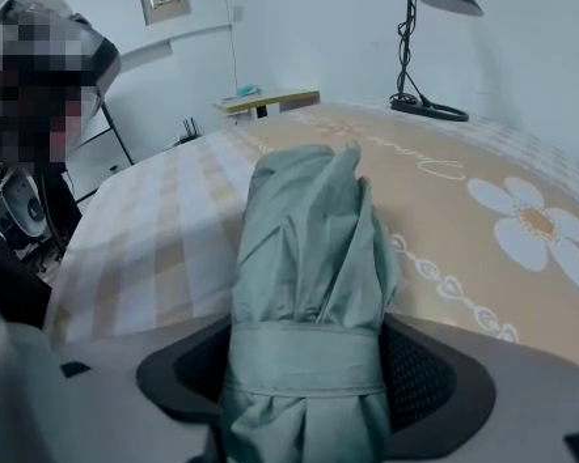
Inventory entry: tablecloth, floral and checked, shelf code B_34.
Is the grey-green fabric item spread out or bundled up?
It is bundled up, with a band around it.
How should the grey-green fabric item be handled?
Grip it gently around the middle so the fabric isn't snagged or pulled loose.
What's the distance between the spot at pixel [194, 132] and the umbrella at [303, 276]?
253 cm
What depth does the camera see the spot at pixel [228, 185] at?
25 cm
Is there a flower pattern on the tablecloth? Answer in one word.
Yes
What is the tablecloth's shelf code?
The tablecloth's shelf code is B_34.
